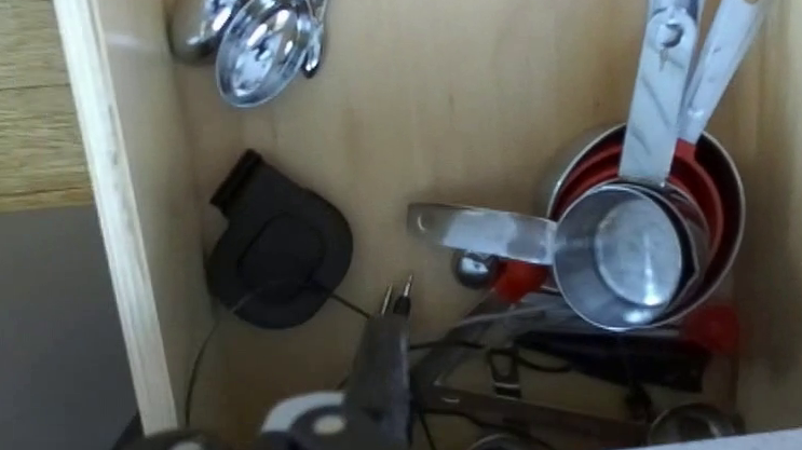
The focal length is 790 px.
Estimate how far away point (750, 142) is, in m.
0.345
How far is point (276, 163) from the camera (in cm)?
34.4
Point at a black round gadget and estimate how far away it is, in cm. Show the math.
Location: (279, 245)
Edges: (232, 311), (311, 189)
Span in the image = √((311 - 232)² + (311 - 189)²) = 145 px
Real span ≈ 6.3 cm
Distance from the camera = focal length × real span / span in the image = 790 × 6.3 / 145 = 34.3 cm
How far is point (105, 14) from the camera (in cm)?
24.9
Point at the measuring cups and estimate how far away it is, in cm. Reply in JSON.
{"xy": [631, 251], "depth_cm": 30.6}
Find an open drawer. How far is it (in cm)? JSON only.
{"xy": [116, 147], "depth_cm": 25.4}
